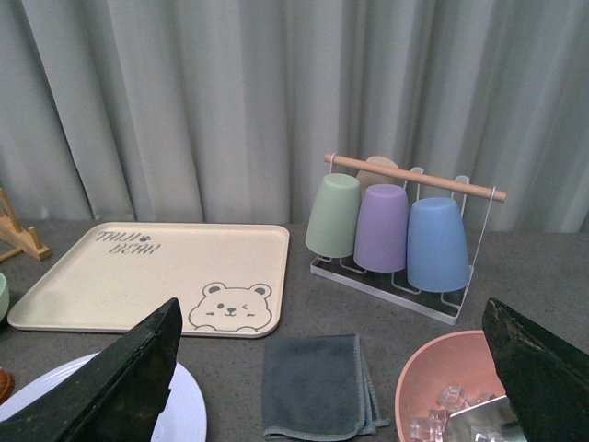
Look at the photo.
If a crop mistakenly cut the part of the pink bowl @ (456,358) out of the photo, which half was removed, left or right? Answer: Right
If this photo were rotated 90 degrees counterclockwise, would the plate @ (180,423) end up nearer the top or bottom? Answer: Bottom
